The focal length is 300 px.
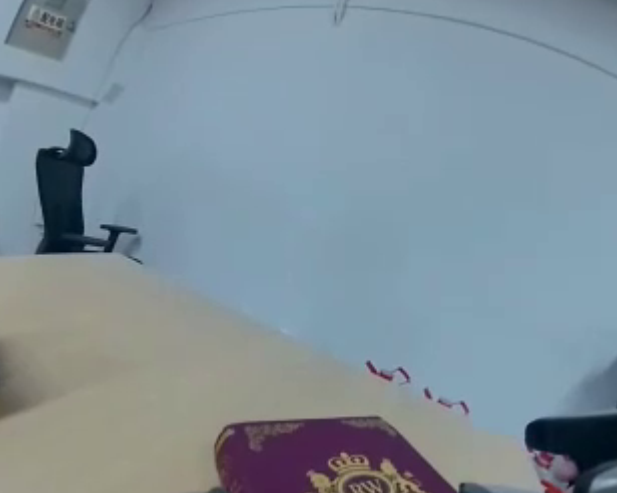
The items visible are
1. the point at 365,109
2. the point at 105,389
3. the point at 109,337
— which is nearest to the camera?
the point at 105,389

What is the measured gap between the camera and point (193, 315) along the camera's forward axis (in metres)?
0.497

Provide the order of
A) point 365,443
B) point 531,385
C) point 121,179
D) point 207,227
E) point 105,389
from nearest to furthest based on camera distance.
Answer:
point 365,443
point 105,389
point 531,385
point 207,227
point 121,179

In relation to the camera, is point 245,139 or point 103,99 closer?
point 245,139

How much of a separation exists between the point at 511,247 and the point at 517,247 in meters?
0.025

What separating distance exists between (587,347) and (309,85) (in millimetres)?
1728

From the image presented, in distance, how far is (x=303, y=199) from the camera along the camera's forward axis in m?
1.459

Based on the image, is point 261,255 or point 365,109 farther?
point 261,255

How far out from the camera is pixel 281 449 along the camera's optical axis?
0.575 ft

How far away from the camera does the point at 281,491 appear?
138mm

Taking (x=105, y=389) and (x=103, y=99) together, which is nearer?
(x=105, y=389)

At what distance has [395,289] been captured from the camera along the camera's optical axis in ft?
4.084

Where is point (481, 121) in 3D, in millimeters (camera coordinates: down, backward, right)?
(-560, -1167, 692)

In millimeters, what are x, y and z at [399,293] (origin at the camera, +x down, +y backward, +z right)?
(189, -1236, 385)

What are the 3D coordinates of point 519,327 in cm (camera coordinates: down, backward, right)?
(28.3, -101.5, 85.3)

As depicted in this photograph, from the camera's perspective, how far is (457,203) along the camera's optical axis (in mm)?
1175

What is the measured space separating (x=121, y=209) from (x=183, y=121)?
2.434 ft

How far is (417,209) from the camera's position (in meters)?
1.240

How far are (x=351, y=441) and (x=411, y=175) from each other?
1.224m

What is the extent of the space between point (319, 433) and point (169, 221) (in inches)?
72.88

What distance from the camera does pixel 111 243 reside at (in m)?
1.839

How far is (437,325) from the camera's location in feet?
3.788

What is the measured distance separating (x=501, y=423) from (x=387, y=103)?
59.42 inches
